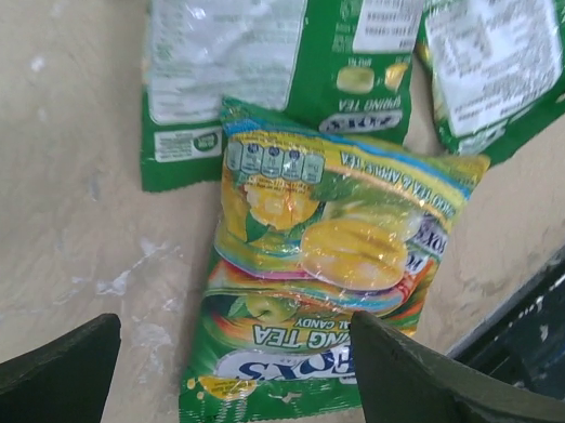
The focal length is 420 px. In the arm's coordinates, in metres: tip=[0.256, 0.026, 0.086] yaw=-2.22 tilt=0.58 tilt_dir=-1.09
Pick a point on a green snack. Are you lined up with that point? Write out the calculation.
Green snack: pixel (315, 54)
Going straight down, the gripper lands at: (208, 272)
Error right in the picture ~ 0.043 m
Error up in the picture ~ 0.094 m
Picture right, in the arm's axes = (cos(yaw), sin(yaw)) = (cos(-2.22), sin(-2.22)) = (-0.605, -0.797)
Picture up, in the arm's axes = (-sin(yaw), cos(yaw)) = (0.797, -0.605)
Move = error right * picture right + error up * picture up = 0.043 * (-0.605, -0.797) + 0.094 * (0.797, -0.605) = (0.049, -0.091) m
Target = tip + move = (0.256, 0.026) + (0.049, -0.091) = (0.305, -0.065) m
Length of the move = sqrt(0.049**2 + (-0.091)**2) = 0.103 m
Lined up (within 0.02 m)? 0.103 >= 0.02, so no
